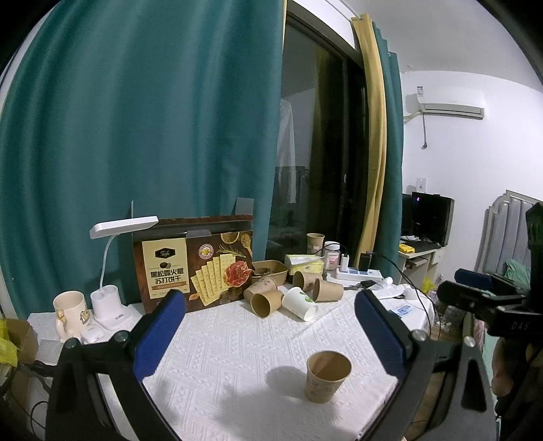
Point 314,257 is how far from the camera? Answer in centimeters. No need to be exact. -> 75cm
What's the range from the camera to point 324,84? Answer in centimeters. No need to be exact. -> 125cm
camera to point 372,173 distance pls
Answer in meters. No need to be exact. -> 1.07m
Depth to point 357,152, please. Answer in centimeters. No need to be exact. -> 119cm
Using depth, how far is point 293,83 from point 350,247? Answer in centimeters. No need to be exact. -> 128cm
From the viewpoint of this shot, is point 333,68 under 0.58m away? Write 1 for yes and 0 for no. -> 0
